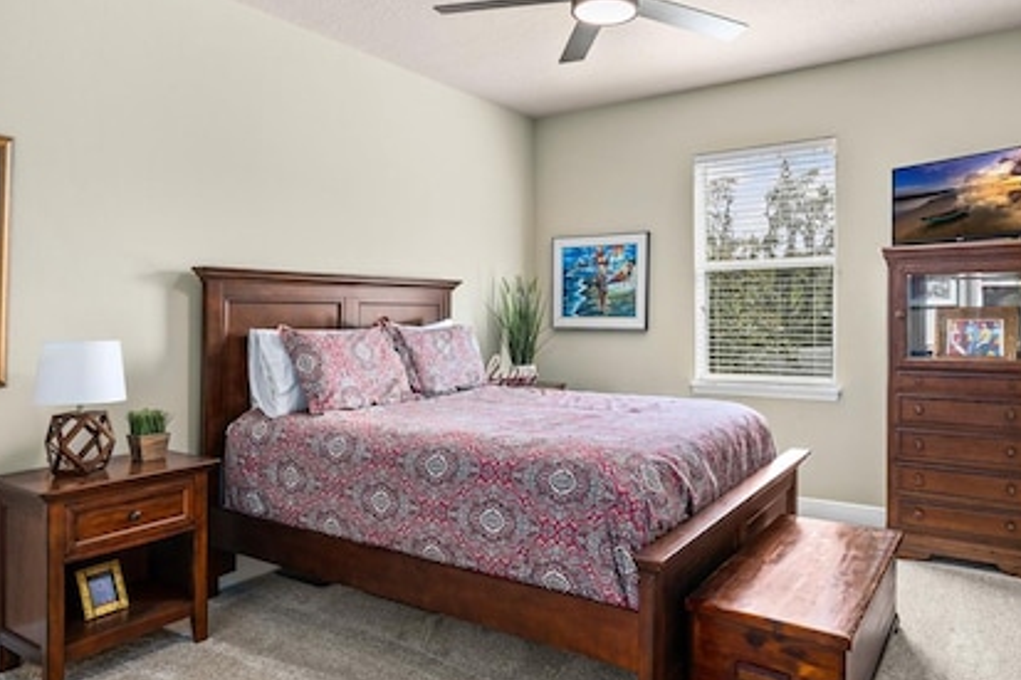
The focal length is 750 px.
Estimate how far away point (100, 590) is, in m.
2.809
